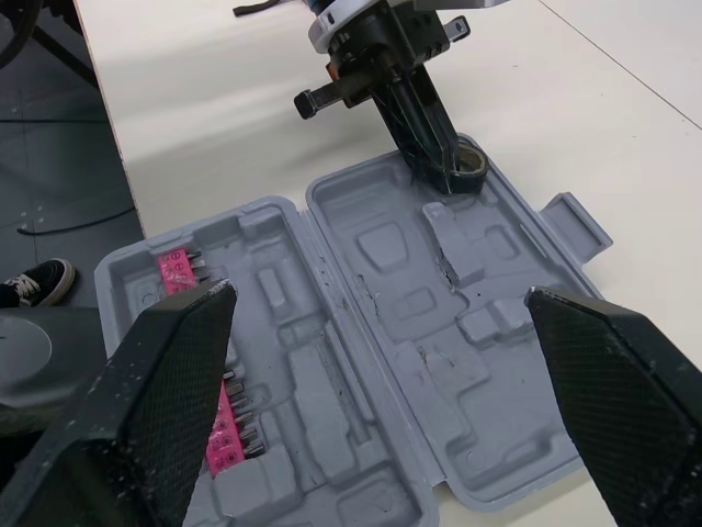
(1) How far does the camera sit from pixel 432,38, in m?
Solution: 0.22 meters
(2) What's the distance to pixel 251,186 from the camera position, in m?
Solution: 0.30 meters
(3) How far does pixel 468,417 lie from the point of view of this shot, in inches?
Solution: 8 inches
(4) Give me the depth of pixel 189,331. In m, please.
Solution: 0.07 meters
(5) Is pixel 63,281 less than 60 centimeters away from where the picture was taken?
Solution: no
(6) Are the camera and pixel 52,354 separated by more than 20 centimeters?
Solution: yes
